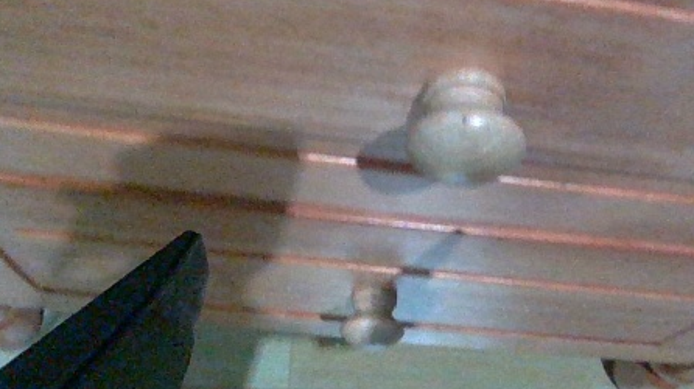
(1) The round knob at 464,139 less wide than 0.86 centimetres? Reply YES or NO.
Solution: NO
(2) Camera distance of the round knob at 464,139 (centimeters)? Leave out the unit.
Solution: 11.9
